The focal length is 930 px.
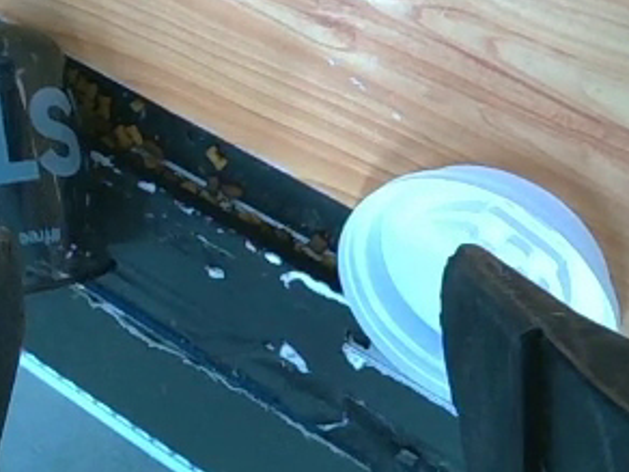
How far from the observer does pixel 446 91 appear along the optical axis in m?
0.288

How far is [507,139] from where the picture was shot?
28.6 centimetres

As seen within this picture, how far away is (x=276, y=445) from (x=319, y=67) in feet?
0.528

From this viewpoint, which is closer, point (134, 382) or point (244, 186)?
point (244, 186)

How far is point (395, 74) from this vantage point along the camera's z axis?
0.963 feet

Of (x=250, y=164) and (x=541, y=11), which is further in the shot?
(x=250, y=164)

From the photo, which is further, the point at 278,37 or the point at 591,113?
the point at 278,37

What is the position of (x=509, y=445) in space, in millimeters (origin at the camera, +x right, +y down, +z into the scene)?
(22, 23, 108)

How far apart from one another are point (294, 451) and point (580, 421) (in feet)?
0.998

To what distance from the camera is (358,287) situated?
12.56 inches

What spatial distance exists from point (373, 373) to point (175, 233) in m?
0.093

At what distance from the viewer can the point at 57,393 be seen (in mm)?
437

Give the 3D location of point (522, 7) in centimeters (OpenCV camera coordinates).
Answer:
(6.0, -6.7, 26.6)

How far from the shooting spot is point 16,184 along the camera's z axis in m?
0.314

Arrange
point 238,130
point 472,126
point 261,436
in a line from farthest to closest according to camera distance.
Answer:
1. point 261,436
2. point 238,130
3. point 472,126

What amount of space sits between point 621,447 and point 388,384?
276 mm

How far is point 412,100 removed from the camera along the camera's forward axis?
0.295 meters

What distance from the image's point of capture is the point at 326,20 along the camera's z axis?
0.972 ft

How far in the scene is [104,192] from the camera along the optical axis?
373 millimetres

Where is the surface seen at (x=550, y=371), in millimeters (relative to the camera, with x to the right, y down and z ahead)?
(23, 13, 95)

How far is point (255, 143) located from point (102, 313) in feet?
0.387

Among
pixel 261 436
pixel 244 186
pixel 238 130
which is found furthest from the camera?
pixel 261 436

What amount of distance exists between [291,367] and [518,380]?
0.266 metres
